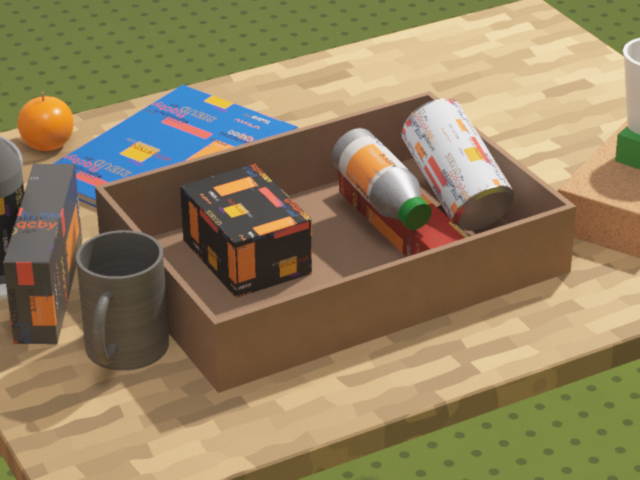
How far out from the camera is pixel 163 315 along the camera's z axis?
1655 millimetres

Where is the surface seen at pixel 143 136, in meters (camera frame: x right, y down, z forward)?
(-0.190, -0.111, 1.985)

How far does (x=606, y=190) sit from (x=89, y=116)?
1.942 ft

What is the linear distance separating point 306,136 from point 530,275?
27.9 centimetres

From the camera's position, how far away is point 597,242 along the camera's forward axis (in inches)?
71.52

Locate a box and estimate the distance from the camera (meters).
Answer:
(246,230), 1.725 meters

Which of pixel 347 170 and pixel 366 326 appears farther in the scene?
pixel 347 170

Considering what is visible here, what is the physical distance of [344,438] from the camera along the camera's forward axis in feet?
5.17

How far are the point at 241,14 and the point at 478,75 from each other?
192.8cm

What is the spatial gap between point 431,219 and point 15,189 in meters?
0.40

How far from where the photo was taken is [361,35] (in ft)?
12.79

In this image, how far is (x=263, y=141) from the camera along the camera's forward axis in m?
1.84

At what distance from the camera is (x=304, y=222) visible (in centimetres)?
173.9

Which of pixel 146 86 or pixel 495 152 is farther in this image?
pixel 146 86

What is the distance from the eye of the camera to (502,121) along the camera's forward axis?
79.73 inches

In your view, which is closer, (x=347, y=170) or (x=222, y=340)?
(x=222, y=340)

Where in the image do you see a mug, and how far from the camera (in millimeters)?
[123, 302], 1615 millimeters

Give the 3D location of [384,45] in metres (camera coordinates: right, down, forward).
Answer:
(0.076, -0.230, 2.178)

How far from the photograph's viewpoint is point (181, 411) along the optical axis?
63.25 inches
